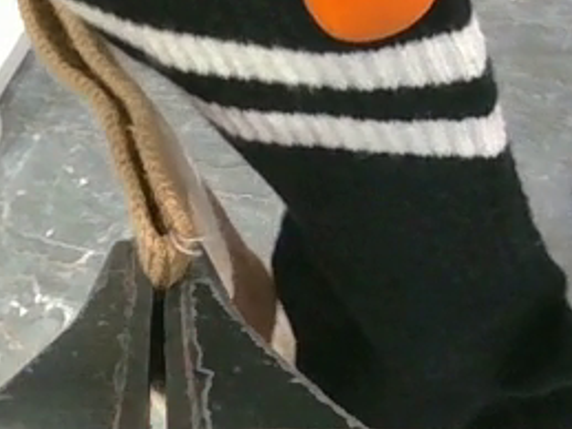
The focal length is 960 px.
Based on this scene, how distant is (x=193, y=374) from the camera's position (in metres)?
0.092

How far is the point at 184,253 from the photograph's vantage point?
5.04 inches

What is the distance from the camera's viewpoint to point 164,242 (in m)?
0.129

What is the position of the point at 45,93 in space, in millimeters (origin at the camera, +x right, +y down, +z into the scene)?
(-136, -68, 522)

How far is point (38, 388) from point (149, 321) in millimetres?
22

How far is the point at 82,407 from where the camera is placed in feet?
0.271

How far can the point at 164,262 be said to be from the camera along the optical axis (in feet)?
0.417

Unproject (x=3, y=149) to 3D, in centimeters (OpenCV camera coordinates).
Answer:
(-15.6, -3.6, 51.0)

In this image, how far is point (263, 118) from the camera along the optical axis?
132 mm

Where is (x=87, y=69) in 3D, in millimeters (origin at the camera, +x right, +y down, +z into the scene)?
(-28, -20, 131)

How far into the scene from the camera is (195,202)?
0.132 meters

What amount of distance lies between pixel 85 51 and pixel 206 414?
6.5cm

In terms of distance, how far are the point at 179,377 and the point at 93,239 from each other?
403 mm

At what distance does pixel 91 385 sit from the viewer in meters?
0.087

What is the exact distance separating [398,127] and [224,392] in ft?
0.177

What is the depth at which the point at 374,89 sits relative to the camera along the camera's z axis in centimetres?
12.3
